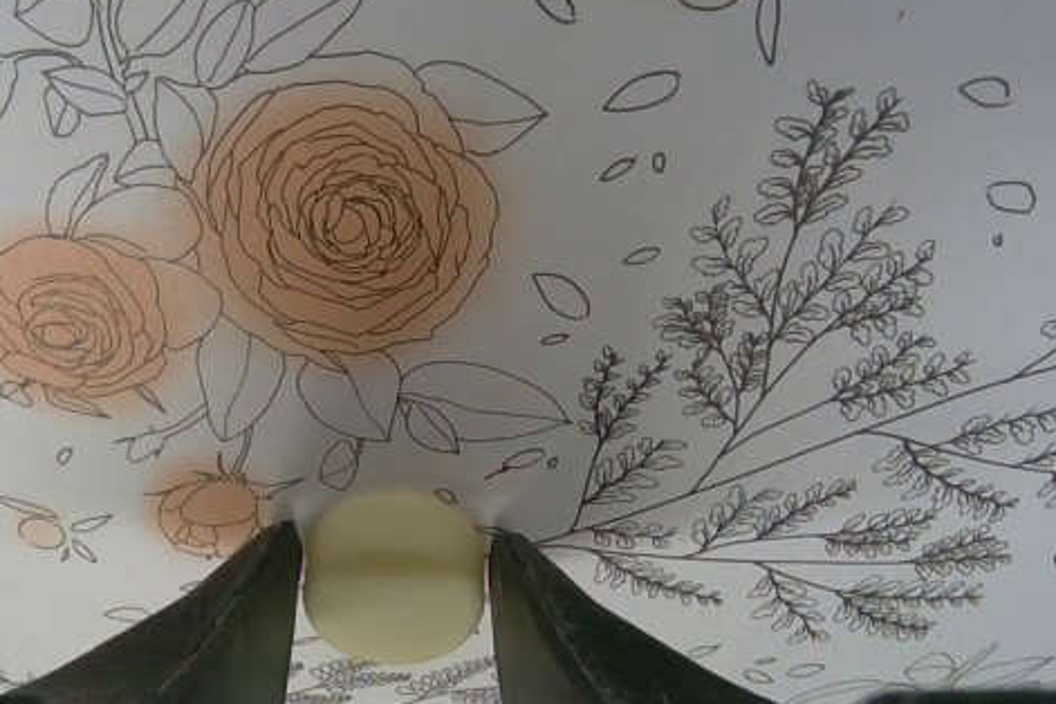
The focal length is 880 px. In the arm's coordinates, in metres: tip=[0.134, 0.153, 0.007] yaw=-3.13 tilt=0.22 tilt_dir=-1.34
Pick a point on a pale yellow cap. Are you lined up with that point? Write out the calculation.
Pale yellow cap: pixel (393, 584)
Going straight down, the gripper lands at: (388, 547)
Gap right in the picture ≈ 0.002 m
Gap up in the picture ≈ 0.000 m
Picture right, in the arm's axes = (cos(yaw), sin(yaw)) = (cos(-3.13), sin(-3.13)) = (-1.000, -0.012)
Picture up, in the arm's axes = (-sin(yaw), cos(yaw)) = (0.012, -1.000)
Move = gap right × picture right + gap up × picture up = 0.002 × (-1.000, -0.012) + 0.000 × (0.012, -1.000) = (-0.002, 0.000) m
Goal = tip + move = (0.134, 0.153) + (-0.002, 0.000) = (0.132, 0.153) m
Length of the move = √((-0.002)² + 0.000²) = 0.002 m
Lined up (within 0.02 m)? 0.002 < 0.02, so yes
